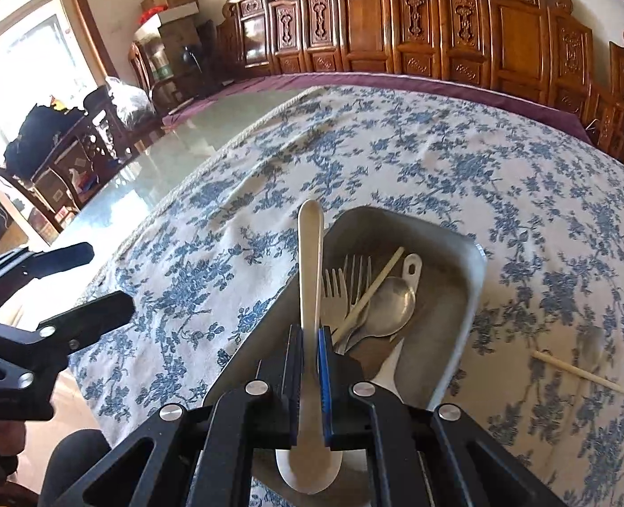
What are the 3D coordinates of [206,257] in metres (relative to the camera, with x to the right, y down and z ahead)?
(-0.122, 0.004, 0.303)

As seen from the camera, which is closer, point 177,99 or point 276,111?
point 276,111

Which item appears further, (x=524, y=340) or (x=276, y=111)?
(x=276, y=111)

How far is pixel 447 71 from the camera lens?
0.889 meters

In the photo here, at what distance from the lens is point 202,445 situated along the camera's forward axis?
60 millimetres

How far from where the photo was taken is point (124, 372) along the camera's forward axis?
222 millimetres

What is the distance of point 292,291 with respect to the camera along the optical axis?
19.2cm

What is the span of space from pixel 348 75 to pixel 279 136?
877 mm

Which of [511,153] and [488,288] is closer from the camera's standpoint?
[488,288]

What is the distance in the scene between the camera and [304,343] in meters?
0.122

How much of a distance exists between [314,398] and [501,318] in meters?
0.180

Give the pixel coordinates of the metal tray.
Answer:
[467, 310]

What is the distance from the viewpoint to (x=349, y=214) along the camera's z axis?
8.73 inches

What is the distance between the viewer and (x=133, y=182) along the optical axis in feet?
1.730

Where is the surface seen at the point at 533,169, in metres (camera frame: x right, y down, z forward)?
(0.329, -0.131, 0.298)

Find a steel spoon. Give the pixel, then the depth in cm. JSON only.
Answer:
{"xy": [389, 305], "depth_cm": 20.1}

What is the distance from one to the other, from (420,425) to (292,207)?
28.6cm

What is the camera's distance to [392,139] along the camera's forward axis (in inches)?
15.37

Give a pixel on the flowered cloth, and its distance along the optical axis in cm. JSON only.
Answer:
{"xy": [400, 154], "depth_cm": 36.1}

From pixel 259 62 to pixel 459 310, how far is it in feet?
5.737
